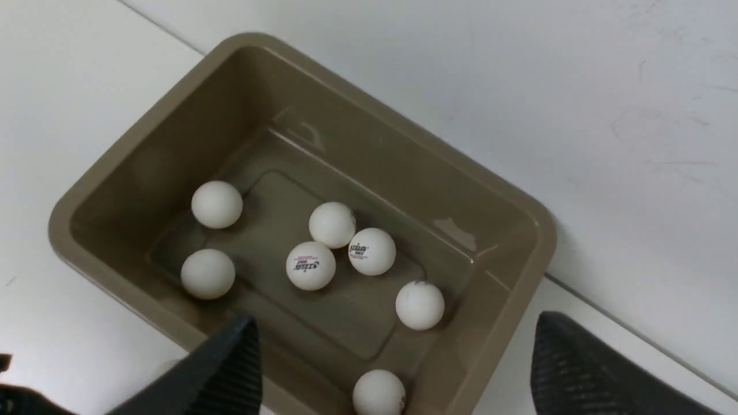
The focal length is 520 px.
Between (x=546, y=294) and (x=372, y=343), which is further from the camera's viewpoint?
(x=546, y=294)

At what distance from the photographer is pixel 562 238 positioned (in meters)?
0.411

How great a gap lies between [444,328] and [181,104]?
25.9 centimetres

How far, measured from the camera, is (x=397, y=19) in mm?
319

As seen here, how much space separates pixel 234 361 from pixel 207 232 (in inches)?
13.90

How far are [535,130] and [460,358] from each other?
0.157m

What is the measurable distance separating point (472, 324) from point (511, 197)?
94mm

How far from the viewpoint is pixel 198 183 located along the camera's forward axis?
17.00 inches

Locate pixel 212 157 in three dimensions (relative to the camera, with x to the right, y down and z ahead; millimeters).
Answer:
(-139, -49, 433)

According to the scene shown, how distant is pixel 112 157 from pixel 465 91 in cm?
23.7

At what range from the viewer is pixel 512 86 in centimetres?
31.1

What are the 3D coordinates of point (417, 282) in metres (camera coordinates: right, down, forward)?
(0.029, 0.051, 0.406)

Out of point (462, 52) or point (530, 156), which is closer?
point (462, 52)

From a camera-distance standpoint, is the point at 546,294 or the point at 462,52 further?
the point at 546,294

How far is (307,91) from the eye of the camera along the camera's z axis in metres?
0.405

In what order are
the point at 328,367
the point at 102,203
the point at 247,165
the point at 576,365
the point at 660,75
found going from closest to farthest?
the point at 576,365 → the point at 660,75 → the point at 102,203 → the point at 328,367 → the point at 247,165

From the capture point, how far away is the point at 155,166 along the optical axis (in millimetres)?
377

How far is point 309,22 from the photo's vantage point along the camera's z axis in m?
0.373

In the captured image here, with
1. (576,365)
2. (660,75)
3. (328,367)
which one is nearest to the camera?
(576,365)

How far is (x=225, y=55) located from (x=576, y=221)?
286 mm

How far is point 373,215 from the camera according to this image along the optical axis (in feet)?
1.491

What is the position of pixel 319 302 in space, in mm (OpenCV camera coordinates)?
(-50, 70, 427)

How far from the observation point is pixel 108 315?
0.418 m
